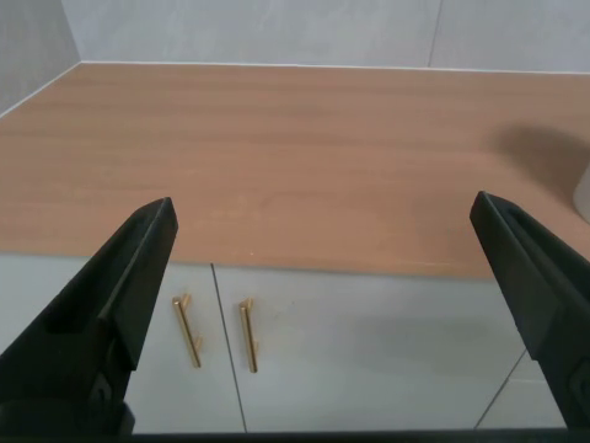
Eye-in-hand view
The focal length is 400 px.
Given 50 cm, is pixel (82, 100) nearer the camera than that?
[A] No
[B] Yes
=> [A]
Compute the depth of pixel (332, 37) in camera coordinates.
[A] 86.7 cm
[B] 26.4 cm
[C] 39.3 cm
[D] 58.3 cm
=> [A]
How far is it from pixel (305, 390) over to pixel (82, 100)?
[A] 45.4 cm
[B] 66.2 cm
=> [B]
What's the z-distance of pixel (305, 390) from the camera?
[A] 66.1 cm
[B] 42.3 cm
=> [A]
